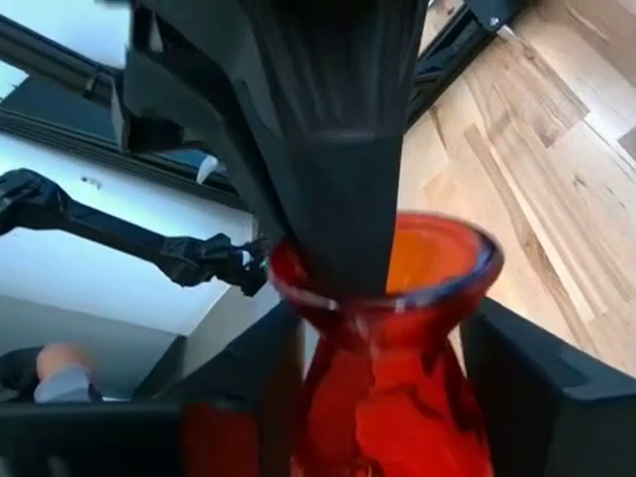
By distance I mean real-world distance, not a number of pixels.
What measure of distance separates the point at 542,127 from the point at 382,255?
360 mm

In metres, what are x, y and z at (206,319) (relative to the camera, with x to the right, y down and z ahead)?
(-0.974, 0.714, 3.816)

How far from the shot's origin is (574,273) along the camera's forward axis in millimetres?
310

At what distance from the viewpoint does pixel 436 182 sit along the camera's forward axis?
0.480m

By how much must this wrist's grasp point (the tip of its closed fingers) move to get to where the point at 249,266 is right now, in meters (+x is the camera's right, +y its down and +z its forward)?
(-0.141, 0.033, 0.691)

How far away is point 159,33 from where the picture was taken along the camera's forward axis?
0.112 metres

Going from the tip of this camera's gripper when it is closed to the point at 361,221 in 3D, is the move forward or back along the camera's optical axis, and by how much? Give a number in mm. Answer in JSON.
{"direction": "back", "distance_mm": 19}

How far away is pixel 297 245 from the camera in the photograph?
0.094m

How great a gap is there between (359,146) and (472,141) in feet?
1.331

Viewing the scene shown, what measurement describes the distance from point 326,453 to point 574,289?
0.953 feet

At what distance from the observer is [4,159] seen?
2598 millimetres

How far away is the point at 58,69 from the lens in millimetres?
477

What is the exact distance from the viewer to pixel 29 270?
3.026 m

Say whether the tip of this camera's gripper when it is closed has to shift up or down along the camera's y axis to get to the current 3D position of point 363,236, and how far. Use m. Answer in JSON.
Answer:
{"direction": "up", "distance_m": 0.019}

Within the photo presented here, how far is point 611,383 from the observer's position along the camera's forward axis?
6.0 cm

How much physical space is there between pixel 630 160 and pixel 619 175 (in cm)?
1.2

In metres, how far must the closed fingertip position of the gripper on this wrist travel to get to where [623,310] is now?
0.251

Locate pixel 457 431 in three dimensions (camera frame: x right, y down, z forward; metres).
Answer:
(0.027, 0.038, 0.082)

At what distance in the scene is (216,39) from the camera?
8.3cm

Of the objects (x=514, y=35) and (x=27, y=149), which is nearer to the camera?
(x=514, y=35)

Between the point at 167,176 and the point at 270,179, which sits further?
the point at 167,176

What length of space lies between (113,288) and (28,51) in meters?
3.136

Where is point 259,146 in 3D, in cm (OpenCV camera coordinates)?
(-1.2, -1.9, 9.1)

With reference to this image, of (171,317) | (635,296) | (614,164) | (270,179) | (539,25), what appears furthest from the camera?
(171,317)

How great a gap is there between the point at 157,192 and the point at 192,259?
2.548 meters

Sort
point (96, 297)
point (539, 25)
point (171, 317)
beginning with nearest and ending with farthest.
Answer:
point (539, 25), point (96, 297), point (171, 317)

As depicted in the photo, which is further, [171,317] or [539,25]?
[171,317]
